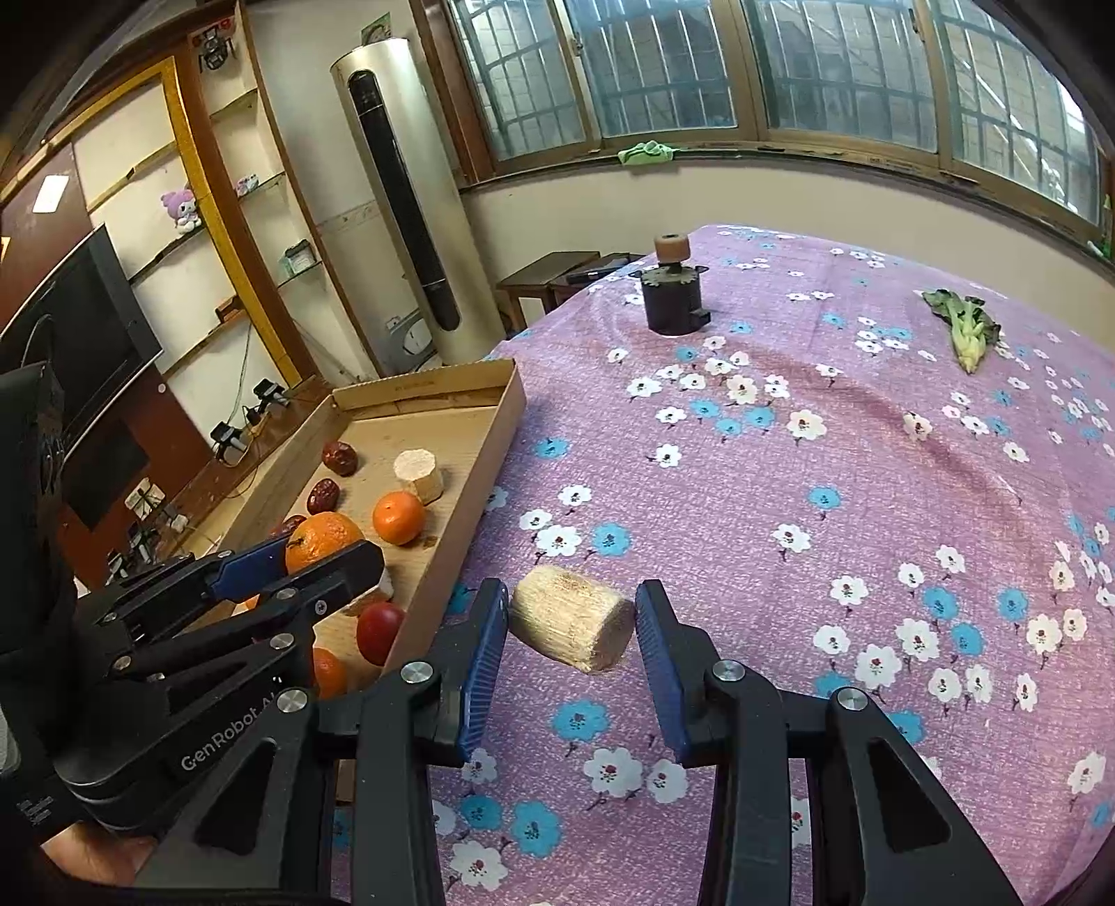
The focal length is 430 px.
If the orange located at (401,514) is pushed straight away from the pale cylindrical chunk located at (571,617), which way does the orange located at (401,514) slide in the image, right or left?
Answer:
left
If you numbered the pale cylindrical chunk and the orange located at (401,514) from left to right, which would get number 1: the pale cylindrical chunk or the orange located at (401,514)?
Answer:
the orange
